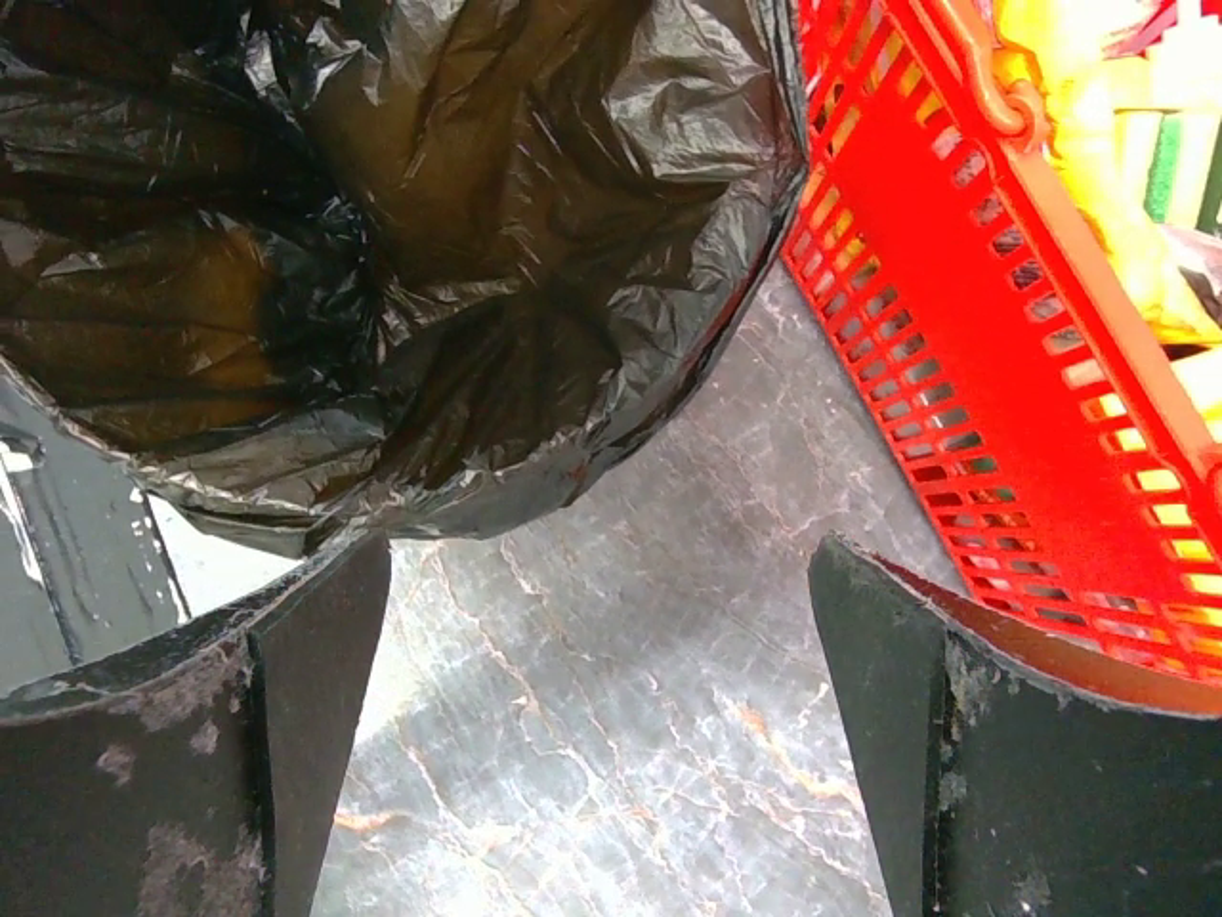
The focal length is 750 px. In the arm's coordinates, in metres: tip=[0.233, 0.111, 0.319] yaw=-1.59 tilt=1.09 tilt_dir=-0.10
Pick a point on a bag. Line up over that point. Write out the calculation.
Bag: at (392, 266)
Going straight down, the gripper lands at: (525, 592)
Offset right in the image ≈ -0.070 m
Offset up in the image ≈ 0.151 m
Image right, in the arm's axes = (cos(yaw), sin(yaw)) = (cos(-1.59), sin(-1.59)) = (-0.019, -1.000)
Image up, in the arm's axes = (-sin(yaw), cos(yaw)) = (1.000, -0.019)
Move = offset right × image right + offset up × image up = -0.070 × (-0.019, -1.000) + 0.151 × (1.000, -0.019) = (0.152, 0.067) m
Goal = tip + move = (0.233, 0.111) + (0.152, 0.067) = (0.385, 0.178) m
Distance to move = √(0.152² + 0.067²) = 0.166 m
Lined up before the move (within 0.02 m)? 0.166 ≥ 0.02, so no
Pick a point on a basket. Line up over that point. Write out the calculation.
Basket: at (1041, 428)
Going straight down, the gripper lands at: (525, 592)
Offset right in the image ≈ 0.226 m
Offset up in the image ≈ 0.066 m
Image right, in the arm's axes = (cos(yaw), sin(yaw)) = (cos(-1.59), sin(-1.59)) = (-0.019, -1.000)
Image up, in the arm's axes = (-sin(yaw), cos(yaw)) = (1.000, -0.019)
Move = offset right × image right + offset up × image up = 0.226 × (-0.019, -1.000) + 0.066 × (1.000, -0.019) = (0.062, -0.227) m
Goal = tip + move = (0.233, 0.111) + (0.062, -0.227) = (0.295, -0.116) m
Distance to move = √(0.062² + (-0.227)²) = 0.235 m
Lined up before the move (within 0.02 m)? 0.235 ≥ 0.02, so no
